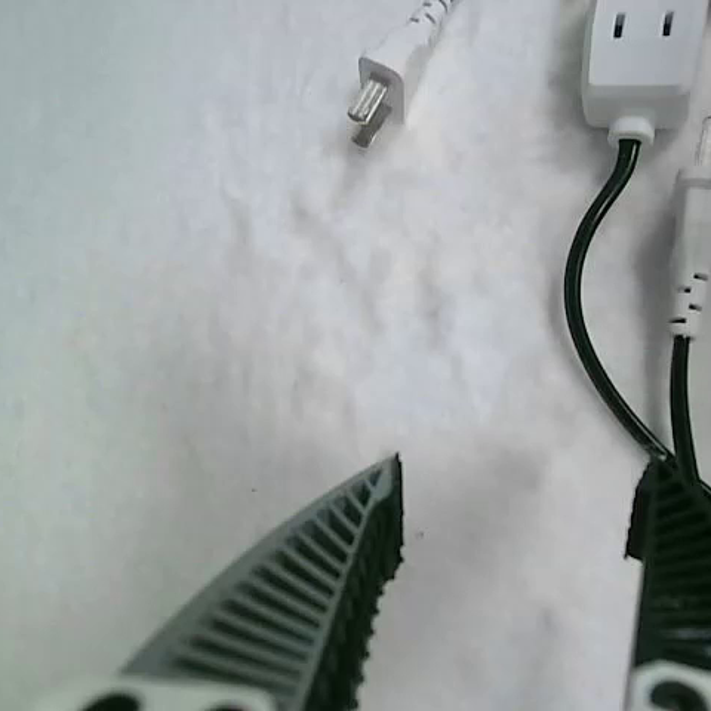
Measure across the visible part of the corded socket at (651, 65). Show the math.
Real size ≈ 2.4 cm
Opposite edges: (582, 65), (698, 65)
Size in the image = 698 - 582 = 116 px
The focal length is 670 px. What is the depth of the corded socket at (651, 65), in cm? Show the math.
Distance = focal length × real size / size in the image = 670 × 2.4 / 116 = 13.9 cm
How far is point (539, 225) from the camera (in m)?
0.16
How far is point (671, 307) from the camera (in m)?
0.14
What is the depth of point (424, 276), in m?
0.17
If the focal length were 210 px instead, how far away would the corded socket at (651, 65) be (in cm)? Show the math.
Distance = focal length × real size / size in the image = 210 × 2.4 / 116 = 4.3 cm
